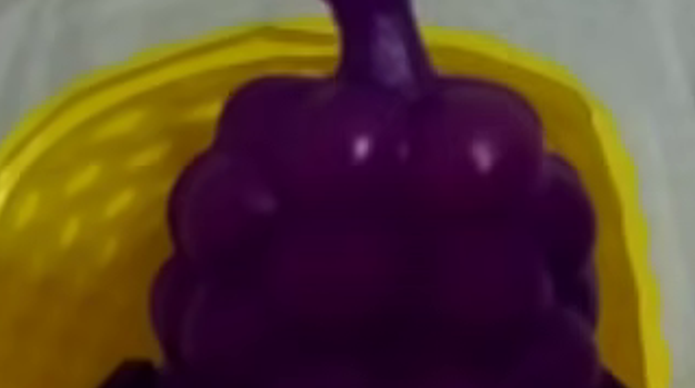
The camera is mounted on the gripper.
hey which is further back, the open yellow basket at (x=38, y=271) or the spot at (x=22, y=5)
spot at (x=22, y=5)
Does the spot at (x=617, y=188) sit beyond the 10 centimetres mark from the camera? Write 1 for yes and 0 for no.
1
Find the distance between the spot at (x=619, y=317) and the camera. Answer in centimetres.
23.1
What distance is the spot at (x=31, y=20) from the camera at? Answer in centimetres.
38.7
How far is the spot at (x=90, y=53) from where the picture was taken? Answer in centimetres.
37.8
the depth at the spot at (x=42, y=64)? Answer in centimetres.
37.9
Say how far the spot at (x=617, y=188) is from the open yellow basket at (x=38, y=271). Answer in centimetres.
17.6
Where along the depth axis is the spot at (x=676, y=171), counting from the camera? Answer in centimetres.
33.2
